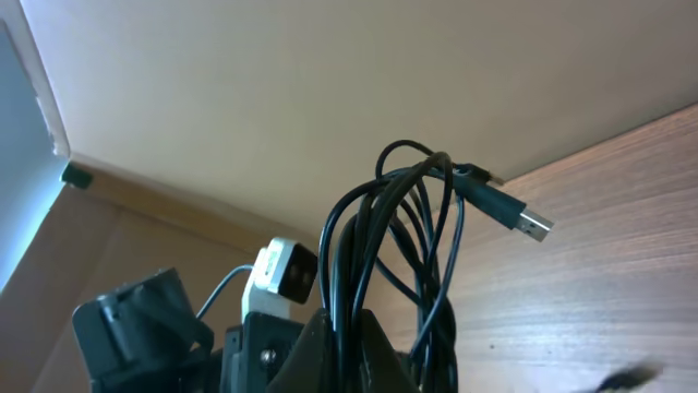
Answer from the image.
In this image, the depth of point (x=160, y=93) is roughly 595 mm.
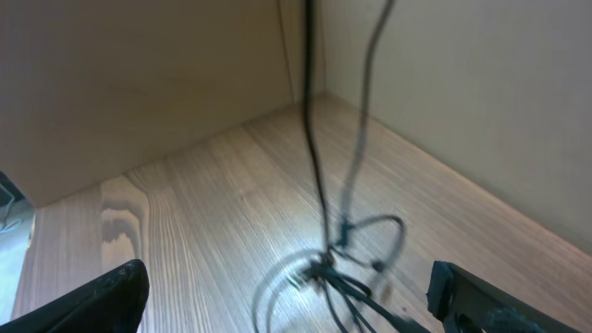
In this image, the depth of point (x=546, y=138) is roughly 413 mm.
